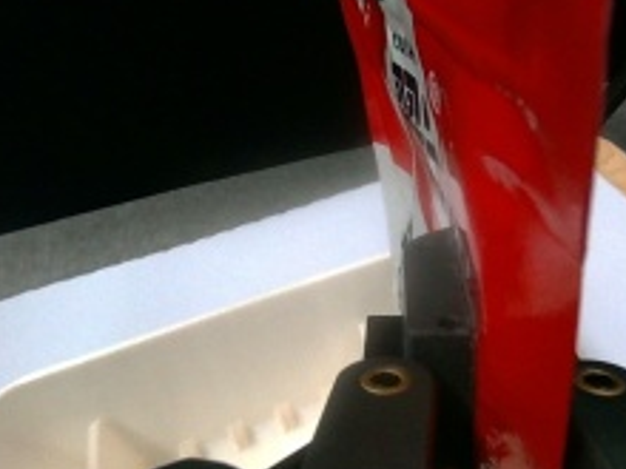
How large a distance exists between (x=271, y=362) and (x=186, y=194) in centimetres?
134.1

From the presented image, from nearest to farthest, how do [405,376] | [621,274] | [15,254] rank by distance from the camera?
[405,376], [621,274], [15,254]

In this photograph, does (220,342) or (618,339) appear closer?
(220,342)

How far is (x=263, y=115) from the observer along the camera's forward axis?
4.343 feet

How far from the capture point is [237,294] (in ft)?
1.369

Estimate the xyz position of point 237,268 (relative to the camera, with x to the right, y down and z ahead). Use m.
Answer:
(-0.050, 0.024, 0.437)

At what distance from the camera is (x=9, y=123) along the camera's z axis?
4.005 ft

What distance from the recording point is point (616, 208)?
0.411 metres

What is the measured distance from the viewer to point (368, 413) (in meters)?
0.067

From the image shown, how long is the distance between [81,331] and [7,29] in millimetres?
879

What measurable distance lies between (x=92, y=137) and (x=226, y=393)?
1.078 meters

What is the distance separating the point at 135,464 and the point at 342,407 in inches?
10.24

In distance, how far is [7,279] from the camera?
1498mm

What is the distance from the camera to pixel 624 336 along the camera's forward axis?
0.332 m

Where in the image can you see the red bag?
[490, 129]

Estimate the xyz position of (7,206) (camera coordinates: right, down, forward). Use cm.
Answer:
(-61.4, -5.6, 134.4)

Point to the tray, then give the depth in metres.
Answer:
(78, 413), 0.286 metres

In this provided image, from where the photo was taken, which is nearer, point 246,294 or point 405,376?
point 405,376

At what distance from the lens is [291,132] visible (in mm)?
1364
